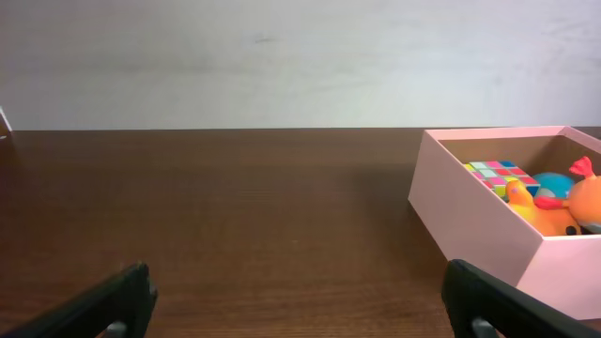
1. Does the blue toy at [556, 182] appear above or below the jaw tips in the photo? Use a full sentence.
In the photo, the blue toy at [556, 182] is above the jaw tips.
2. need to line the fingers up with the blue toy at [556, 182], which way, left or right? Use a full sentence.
Relative to my fingers, the blue toy at [556, 182] is on my right.
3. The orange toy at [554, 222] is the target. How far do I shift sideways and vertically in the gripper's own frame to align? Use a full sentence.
It's 24.1 cm to the right and 9.8 cm down in the gripper's frame.
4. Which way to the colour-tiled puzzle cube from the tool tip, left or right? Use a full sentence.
In the photo, the colour-tiled puzzle cube is found to the right of the gripper.
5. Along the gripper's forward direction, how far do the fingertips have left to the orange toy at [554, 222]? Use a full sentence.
The gripper's remaining advance to be level with the orange toy at [554, 222] is 16.5 cm.
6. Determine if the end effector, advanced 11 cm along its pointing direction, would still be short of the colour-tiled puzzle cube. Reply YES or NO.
YES
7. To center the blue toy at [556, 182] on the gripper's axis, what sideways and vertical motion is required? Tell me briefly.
You'd move 29.4 cm to the right and 9.3 cm down.
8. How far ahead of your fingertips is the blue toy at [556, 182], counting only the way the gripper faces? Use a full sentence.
Moving straight along its axis, the tool tip reaches the level of the blue toy at [556, 182] after 23.5 cm.
